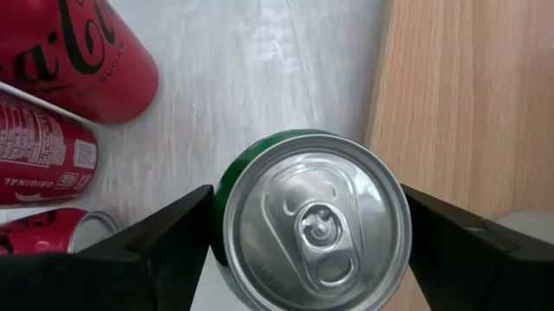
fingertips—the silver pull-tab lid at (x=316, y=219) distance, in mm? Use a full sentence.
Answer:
The Euclidean distance from the gripper fingertips to the silver pull-tab lid at (x=316, y=219) is 29 mm.
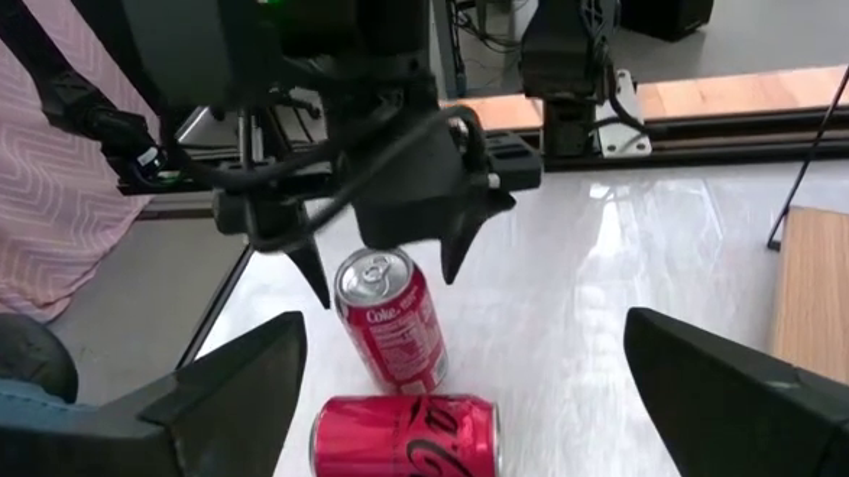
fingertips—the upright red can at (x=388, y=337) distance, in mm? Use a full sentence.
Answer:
The Euclidean distance from the gripper fingertips to the upright red can at (x=388, y=337) is 199 mm.
